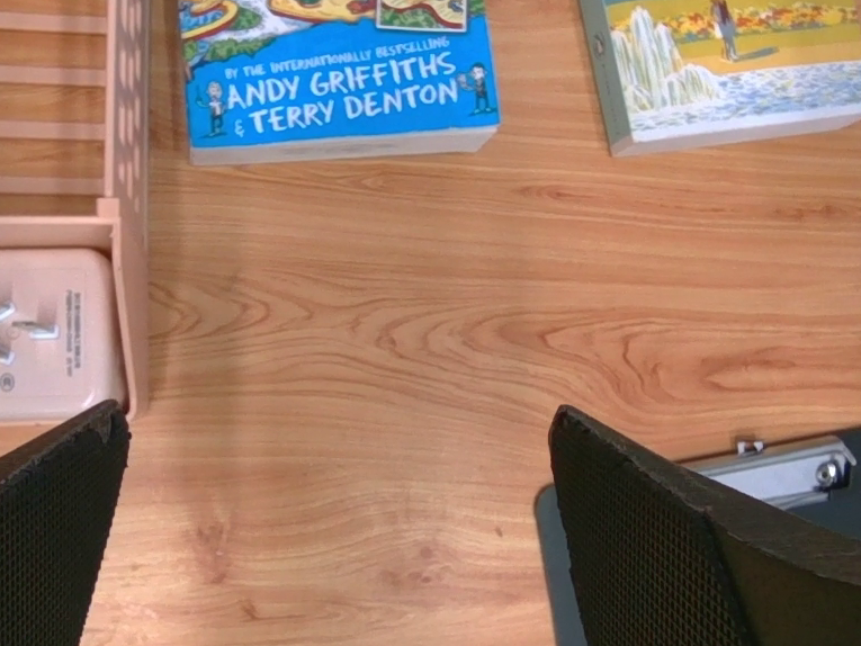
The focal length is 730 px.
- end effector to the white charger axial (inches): 3
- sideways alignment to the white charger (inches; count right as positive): -4
